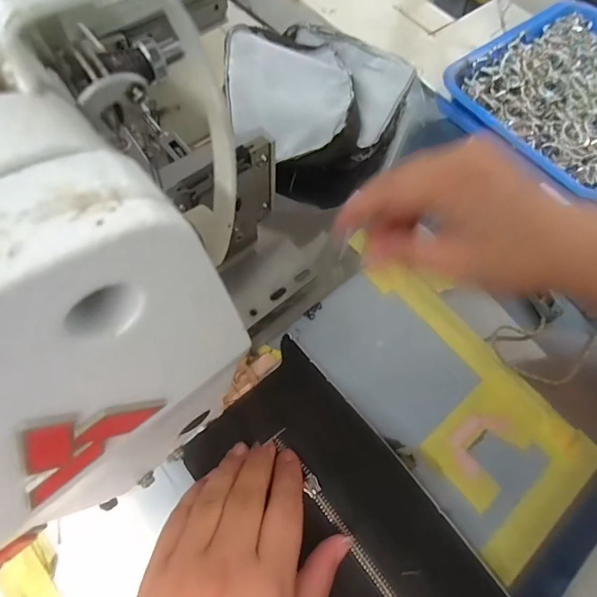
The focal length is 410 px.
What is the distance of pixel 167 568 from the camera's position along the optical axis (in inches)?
8.51

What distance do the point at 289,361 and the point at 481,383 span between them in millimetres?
153

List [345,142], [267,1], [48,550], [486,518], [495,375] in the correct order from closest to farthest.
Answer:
[48,550], [486,518], [495,375], [345,142], [267,1]

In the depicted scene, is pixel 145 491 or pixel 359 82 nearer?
pixel 145 491

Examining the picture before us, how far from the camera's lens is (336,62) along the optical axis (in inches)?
15.46

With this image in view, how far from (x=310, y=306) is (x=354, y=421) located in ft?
0.323

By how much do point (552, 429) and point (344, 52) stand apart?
0.379m

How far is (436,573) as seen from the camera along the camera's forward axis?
0.263m

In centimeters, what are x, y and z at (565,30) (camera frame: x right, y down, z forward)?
(33.1, -33.3, 51.3)

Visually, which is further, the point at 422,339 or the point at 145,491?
the point at 422,339

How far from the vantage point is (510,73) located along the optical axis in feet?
1.541

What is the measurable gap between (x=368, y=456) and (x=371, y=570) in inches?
2.70

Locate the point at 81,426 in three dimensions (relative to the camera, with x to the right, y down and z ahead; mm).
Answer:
(-49, 29, 93)

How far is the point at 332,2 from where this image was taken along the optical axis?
1.840 ft

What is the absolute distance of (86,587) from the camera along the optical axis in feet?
0.850

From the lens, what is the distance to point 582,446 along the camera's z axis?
0.304 meters

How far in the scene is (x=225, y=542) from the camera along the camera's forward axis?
0.220 meters

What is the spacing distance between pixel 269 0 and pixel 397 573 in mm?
618

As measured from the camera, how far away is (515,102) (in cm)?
46.2

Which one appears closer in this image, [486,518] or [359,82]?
[486,518]

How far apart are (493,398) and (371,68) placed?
31.8cm

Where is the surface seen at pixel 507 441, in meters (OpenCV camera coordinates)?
(0.157, 0.107, 0.310)

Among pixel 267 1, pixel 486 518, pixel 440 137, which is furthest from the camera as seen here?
pixel 267 1
